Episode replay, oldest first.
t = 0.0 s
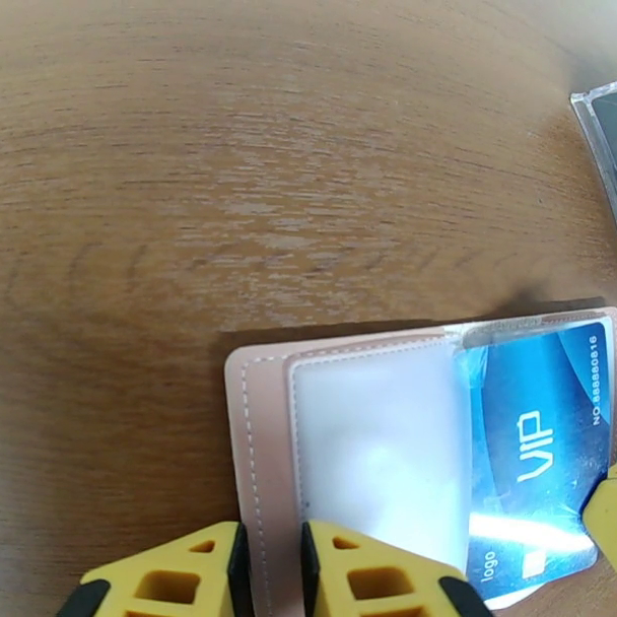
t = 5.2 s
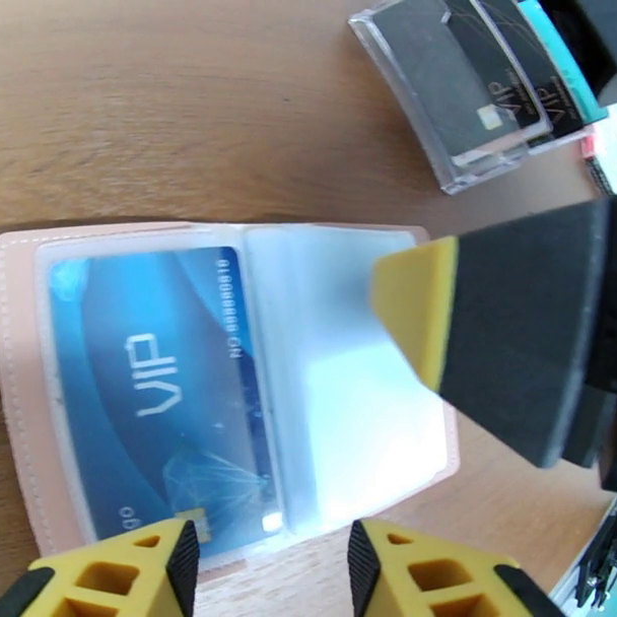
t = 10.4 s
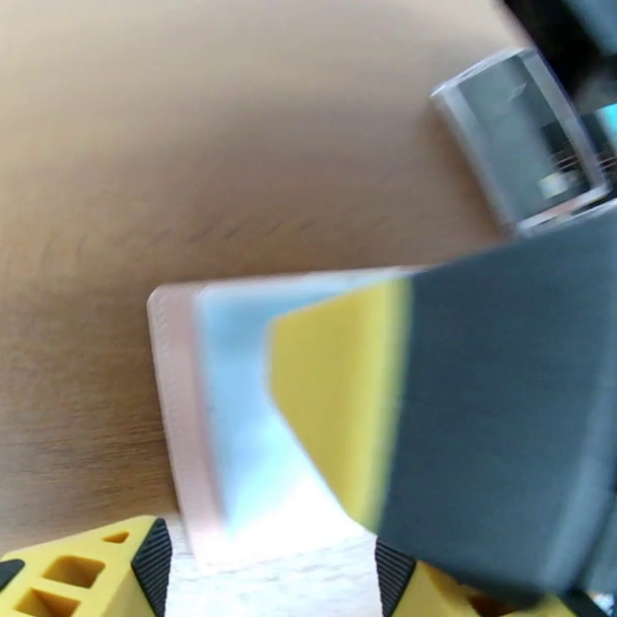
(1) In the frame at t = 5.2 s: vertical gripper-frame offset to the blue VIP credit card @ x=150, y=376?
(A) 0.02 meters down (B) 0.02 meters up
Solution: (B) 0.02 meters up
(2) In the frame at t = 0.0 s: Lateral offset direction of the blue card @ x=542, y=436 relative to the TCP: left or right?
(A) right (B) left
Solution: (A) right
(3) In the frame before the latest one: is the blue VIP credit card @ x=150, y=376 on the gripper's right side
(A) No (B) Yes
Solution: (A) No
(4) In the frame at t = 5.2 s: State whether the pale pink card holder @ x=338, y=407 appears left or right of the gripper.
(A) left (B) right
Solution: (B) right
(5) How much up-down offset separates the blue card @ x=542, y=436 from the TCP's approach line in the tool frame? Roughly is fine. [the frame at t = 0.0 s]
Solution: 0.01 meters up.
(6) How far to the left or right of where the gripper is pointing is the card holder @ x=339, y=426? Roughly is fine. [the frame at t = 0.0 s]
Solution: 0.01 meters right.
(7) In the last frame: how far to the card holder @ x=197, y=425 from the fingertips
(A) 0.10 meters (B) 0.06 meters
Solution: (B) 0.06 meters
